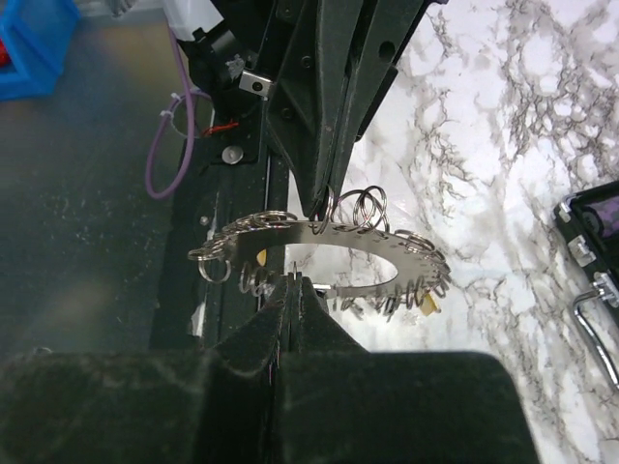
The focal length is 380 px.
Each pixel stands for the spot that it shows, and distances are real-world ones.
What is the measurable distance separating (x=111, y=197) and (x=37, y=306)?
0.546 ft

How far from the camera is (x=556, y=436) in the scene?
351 mm

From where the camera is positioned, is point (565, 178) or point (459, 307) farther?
point (565, 178)

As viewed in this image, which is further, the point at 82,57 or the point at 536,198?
the point at 82,57

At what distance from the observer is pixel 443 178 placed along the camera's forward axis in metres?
0.474

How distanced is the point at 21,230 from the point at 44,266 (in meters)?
0.077

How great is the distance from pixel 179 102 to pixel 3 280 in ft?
1.124

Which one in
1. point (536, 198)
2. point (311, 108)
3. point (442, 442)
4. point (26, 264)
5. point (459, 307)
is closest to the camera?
point (442, 442)

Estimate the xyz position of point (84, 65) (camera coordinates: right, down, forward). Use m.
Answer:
(-0.391, -0.290, 0.645)

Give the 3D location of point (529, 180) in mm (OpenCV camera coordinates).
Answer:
(264, -65, 458)

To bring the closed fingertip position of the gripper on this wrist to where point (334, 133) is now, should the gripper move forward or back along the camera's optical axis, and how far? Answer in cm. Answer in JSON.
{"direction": "forward", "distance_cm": 1.9}

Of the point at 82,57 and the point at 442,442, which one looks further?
the point at 82,57

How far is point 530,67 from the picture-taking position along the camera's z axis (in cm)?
52.5

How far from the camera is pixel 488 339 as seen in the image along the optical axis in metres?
0.393

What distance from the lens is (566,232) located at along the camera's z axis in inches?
16.13

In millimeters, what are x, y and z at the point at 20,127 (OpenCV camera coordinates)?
(-471, -173, 607)

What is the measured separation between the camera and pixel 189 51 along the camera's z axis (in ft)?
1.417

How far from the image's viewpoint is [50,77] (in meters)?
0.620

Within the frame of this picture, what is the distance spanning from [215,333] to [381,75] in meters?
0.350

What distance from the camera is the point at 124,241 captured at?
495 mm

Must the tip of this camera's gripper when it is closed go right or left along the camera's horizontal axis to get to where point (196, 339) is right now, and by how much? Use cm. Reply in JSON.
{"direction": "left", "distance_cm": 12.5}

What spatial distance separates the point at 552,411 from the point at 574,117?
14.17 inches

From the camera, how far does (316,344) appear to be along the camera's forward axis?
0.083 m

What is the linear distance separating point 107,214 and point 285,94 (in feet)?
1.371

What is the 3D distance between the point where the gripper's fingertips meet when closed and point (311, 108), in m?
0.090

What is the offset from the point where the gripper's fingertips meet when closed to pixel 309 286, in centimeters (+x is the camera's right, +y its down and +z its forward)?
(0.5, -0.1, -1.5)

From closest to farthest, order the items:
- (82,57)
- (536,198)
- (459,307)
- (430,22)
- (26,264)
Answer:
1. (459,307)
2. (536,198)
3. (26,264)
4. (430,22)
5. (82,57)
